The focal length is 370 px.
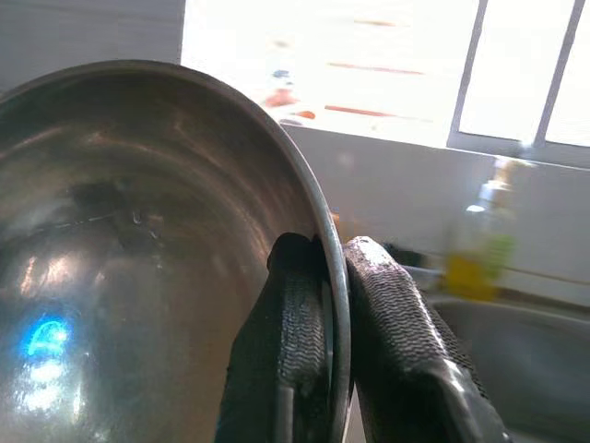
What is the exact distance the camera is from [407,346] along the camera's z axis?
60 mm

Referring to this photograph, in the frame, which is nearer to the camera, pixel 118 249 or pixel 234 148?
pixel 234 148

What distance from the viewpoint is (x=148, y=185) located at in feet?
0.452

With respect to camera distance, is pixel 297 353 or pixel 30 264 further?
pixel 30 264

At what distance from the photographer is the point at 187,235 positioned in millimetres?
135

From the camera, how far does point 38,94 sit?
11.2 cm

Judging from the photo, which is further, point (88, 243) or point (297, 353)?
point (88, 243)

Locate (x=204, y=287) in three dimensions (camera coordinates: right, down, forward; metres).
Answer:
(-0.032, 0.024, 0.130)

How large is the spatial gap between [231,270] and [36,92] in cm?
8.0

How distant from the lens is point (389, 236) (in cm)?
56.4

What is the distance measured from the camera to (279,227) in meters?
0.117

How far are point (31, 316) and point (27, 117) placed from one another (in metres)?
0.069

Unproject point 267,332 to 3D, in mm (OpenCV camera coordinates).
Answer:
(-5, 20, 64)

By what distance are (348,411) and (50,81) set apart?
0.389 ft

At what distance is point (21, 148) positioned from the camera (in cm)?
12.8

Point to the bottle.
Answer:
(479, 250)

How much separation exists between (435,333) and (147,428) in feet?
0.335

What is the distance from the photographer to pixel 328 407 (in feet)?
0.214
